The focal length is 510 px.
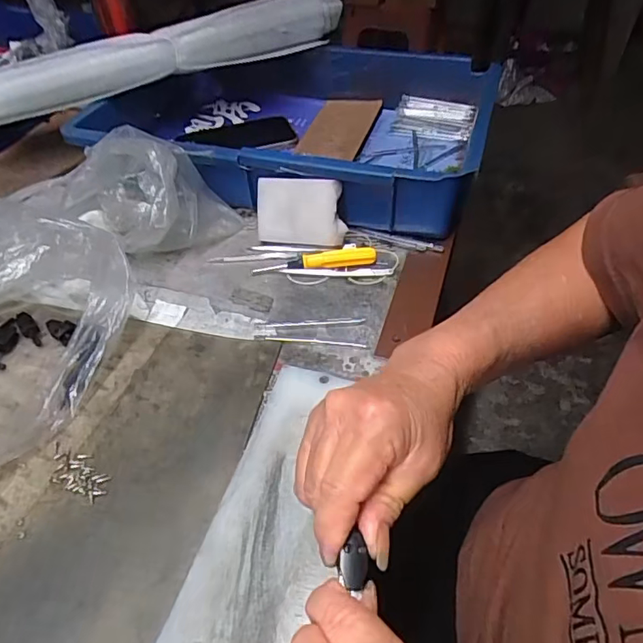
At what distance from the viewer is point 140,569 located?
0.304 m

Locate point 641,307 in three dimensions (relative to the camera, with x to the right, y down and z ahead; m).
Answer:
(0.178, -0.008, 0.284)

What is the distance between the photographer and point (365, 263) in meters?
0.478

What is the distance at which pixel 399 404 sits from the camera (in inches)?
9.24

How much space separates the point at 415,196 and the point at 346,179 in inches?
2.57

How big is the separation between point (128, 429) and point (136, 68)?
0.404 m

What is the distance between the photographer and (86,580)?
299mm

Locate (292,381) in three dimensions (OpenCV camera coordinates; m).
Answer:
(-0.022, 0.046, 0.385)

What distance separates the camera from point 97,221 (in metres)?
0.485

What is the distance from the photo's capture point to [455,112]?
630 mm

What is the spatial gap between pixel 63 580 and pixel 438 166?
514 mm

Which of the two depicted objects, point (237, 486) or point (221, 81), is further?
point (221, 81)

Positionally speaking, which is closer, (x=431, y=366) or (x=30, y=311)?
(x=431, y=366)

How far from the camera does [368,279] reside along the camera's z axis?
0.467 metres

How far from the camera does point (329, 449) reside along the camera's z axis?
23.5cm

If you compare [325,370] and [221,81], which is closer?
[325,370]

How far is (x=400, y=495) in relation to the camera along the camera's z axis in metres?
0.240

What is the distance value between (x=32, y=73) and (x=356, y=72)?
37.0 cm

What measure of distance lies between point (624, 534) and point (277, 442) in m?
0.210

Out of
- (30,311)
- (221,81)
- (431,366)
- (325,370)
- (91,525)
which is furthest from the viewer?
(221,81)

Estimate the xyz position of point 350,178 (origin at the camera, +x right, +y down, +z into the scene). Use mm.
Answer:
(26, -129, 462)

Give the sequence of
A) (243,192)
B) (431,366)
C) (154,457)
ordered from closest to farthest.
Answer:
(431,366) → (154,457) → (243,192)

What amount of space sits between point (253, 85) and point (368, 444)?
22.56 inches
